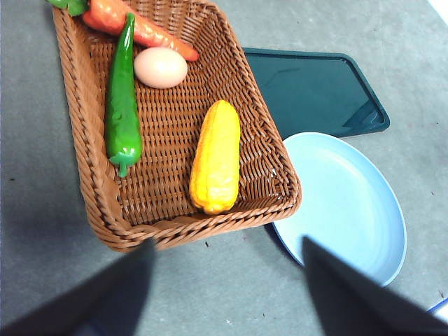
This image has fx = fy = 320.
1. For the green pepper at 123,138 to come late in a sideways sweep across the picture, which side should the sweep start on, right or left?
right
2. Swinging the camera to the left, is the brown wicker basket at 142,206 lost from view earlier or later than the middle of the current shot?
later
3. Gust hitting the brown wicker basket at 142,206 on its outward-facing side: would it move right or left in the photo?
right
